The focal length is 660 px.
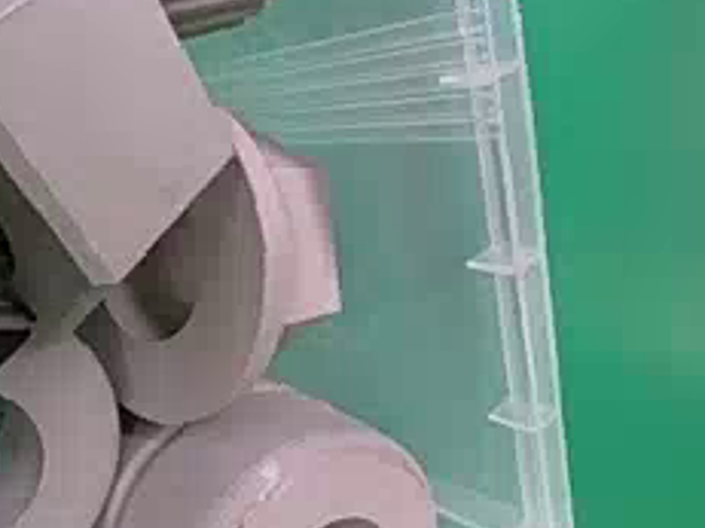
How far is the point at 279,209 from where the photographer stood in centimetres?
15.7

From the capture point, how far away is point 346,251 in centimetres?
20.1

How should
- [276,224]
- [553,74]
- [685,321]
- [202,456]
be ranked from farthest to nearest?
[685,321]
[553,74]
[202,456]
[276,224]

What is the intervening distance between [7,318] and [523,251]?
123 mm

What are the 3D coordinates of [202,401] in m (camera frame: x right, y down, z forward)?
(-0.042, 0.038, 0.180)

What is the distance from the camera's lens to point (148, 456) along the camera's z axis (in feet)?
0.614

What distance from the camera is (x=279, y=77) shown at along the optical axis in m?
0.194

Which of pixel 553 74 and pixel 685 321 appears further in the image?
pixel 685 321

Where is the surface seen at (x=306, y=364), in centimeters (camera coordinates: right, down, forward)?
(-1.7, 3.7, 24.1)

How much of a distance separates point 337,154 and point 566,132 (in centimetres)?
27.1

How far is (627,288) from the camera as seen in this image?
0.490 meters

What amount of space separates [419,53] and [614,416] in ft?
1.388

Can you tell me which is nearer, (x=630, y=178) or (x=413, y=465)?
(x=413, y=465)

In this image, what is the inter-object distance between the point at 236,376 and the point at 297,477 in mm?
31

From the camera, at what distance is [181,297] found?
0.177m

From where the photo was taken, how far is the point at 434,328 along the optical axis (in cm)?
18.7

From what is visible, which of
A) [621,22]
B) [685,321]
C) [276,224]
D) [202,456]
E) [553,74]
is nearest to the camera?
[276,224]

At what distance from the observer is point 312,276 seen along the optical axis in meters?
0.175

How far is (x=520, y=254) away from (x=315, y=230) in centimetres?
5.2

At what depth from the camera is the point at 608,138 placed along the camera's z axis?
450mm

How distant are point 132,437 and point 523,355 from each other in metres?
0.116

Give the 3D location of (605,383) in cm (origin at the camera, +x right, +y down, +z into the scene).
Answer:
(18.1, 8.6, 48.8)
